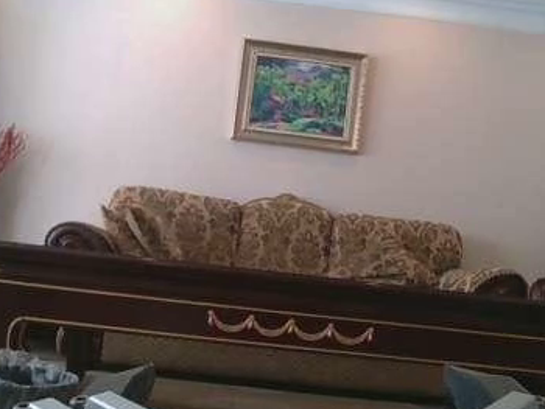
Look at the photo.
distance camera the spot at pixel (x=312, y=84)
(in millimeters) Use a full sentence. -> The camera sees the spot at pixel (x=312, y=84) at a depth of 3854 mm.
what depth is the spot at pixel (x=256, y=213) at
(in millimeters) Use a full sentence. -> The camera is separated from the spot at pixel (x=256, y=213) by 3485 mm.
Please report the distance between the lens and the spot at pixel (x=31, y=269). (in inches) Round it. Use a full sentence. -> In camera coordinates, the spot at pixel (x=31, y=269) has a depth of 63 in.
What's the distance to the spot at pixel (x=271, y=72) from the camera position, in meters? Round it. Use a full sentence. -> The spot at pixel (x=271, y=72) is at a depth of 3.85 m.
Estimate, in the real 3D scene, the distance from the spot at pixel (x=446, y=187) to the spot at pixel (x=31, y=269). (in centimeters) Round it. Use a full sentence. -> The estimated distance from the spot at pixel (x=31, y=269) to the spot at pixel (x=446, y=187) is 281 cm.
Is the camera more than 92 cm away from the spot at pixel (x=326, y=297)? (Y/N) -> Y.
